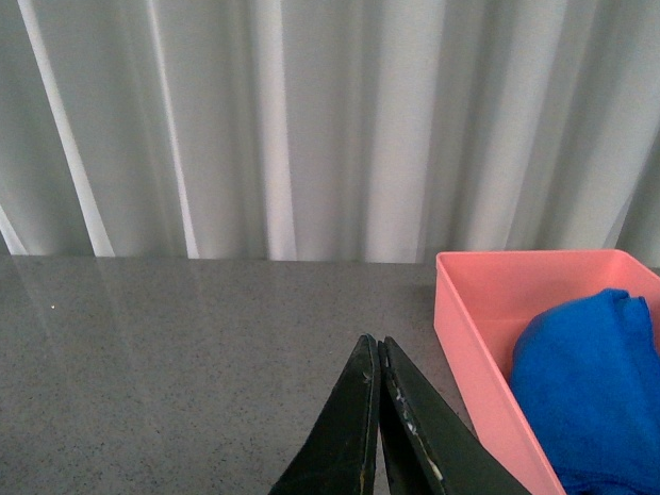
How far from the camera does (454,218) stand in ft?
2.293

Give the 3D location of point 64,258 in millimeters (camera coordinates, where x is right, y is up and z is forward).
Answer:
(-451, -18, 715)

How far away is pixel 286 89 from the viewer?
0.559 m

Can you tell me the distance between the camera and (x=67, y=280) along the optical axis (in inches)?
25.78

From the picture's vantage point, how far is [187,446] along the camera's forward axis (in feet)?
1.298

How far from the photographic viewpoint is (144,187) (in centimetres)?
68.5

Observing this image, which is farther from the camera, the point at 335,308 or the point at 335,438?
the point at 335,308

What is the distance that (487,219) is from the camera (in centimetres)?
66.5

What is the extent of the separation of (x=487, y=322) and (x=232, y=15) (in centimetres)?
52.5

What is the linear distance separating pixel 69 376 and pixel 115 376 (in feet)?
0.175

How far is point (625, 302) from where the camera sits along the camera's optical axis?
0.421 metres

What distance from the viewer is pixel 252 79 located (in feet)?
1.929

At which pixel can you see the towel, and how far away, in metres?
(592, 393), 0.380 metres

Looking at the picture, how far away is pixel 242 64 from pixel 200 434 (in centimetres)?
47.2

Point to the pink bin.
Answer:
(472,312)

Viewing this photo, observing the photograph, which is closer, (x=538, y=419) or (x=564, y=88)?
(x=538, y=419)

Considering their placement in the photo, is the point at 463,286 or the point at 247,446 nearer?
the point at 247,446

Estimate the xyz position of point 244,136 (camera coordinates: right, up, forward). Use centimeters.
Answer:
(-12.9, 16.7, 64.2)

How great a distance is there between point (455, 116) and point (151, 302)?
50.9cm
